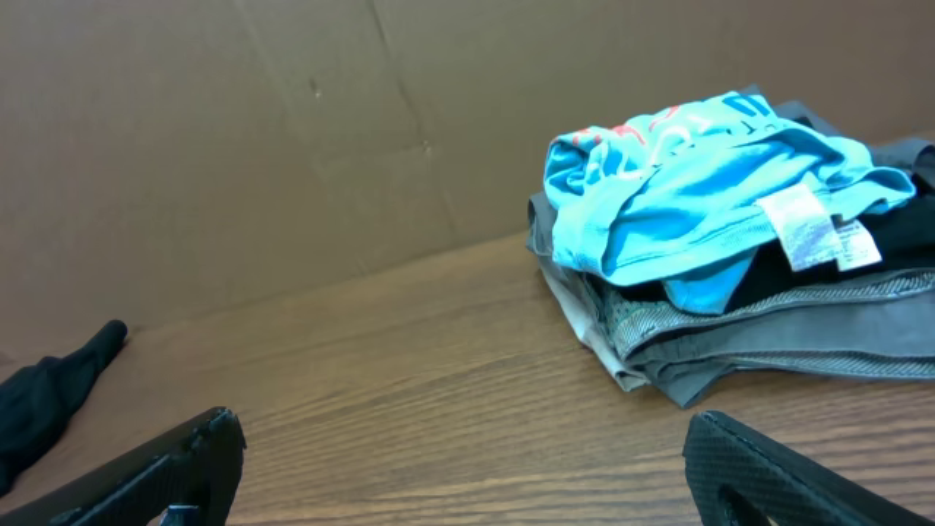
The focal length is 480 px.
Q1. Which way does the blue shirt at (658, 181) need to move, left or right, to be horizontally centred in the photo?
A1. Left

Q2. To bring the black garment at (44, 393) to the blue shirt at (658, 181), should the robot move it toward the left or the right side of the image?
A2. Right

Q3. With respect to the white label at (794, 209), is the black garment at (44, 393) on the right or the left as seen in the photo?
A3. Left

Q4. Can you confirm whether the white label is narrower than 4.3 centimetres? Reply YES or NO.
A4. YES

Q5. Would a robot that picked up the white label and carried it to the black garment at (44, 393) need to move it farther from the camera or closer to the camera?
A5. Farther

